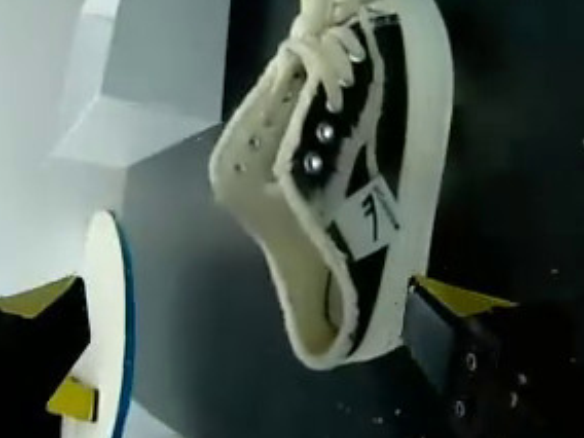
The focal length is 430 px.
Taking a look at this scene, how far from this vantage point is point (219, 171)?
0.848ft

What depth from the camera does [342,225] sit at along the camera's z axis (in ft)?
0.72

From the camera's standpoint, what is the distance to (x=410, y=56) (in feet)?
0.74

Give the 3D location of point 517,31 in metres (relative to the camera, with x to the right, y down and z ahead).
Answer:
(0.130, -0.097, 0.204)

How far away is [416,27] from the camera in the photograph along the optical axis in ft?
0.75

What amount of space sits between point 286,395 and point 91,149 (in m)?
0.48

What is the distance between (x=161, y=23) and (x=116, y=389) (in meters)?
0.39

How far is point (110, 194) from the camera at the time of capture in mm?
1543

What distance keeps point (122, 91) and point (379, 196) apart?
30.5cm

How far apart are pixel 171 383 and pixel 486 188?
0.46 m

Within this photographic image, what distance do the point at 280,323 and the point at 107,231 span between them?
175 mm

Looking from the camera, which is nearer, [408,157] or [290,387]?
[408,157]

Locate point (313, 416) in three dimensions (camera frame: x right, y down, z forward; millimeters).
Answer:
(19, 155, 315)

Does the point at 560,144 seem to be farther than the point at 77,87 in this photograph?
No

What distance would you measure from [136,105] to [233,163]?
21.5 centimetres

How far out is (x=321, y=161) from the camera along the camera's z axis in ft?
0.69

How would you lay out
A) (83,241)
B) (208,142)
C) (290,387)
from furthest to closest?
(83,241)
(208,142)
(290,387)

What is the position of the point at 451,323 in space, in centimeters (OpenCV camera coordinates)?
(3.6, 2.5, 9.2)

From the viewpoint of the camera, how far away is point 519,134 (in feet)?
0.68

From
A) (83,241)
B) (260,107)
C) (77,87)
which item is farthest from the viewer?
(83,241)

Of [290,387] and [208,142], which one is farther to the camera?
[208,142]

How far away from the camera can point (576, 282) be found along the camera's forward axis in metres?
0.18

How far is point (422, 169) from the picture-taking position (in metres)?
0.24
